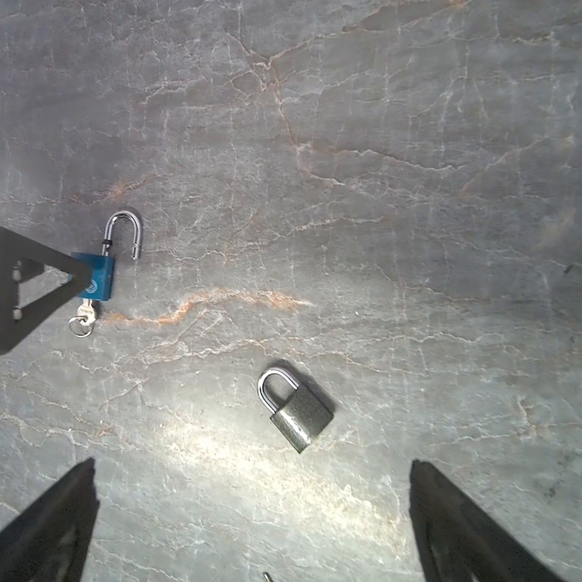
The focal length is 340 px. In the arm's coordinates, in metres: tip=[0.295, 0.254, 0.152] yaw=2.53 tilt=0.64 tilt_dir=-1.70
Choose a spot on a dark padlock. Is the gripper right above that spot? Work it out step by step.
Dark padlock: pixel (302, 417)
Going straight down, the gripper lands at: (315, 388)
Offset right in the picture ≈ -0.007 m
Offset up in the picture ≈ -0.016 m
Picture right, in the arm's axes = (cos(yaw), sin(yaw)) = (cos(2.53), sin(2.53)) = (-0.819, 0.574)
Picture up, in the arm's axes = (-sin(yaw), cos(yaw)) = (-0.574, -0.819)
Move = offset right · picture right + offset up · picture up = -0.007 · (-0.819, 0.574) + (-0.016) · (-0.574, -0.819) = (0.015, 0.009) m
Target = tip + move = (0.295, 0.254) + (0.015, 0.009) = (0.310, 0.263) m
Distance to move = √(0.015² + 0.009²) = 0.017 m
Lined up (within 0.02 m)? 0.017 < 0.02, so yes
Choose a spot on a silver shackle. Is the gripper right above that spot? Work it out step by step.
Silver shackle: pixel (127, 214)
Going straight down, the gripper lands at: (315, 388)
Offset right in the picture ≈ -0.152 m
Offset up in the picture ≈ 0.126 m
Picture right, in the arm's axes = (cos(yaw), sin(yaw)) = (cos(2.53), sin(2.53)) = (-0.819, 0.574)
Picture up, in the arm's axes = (-sin(yaw), cos(yaw)) = (-0.574, -0.819)
Move = offset right · picture right + offset up · picture up = -0.152 · (-0.819, 0.574) + 0.126 · (-0.574, -0.819) = (0.052, -0.190) m
Target = tip + move = (0.295, 0.254) + (0.052, -0.190) = (0.347, 0.064) m
Distance to move = √(0.052² + (-0.190)²) = 0.197 m
Lined up (within 0.02 m)? 0.197 ≥ 0.02, so no
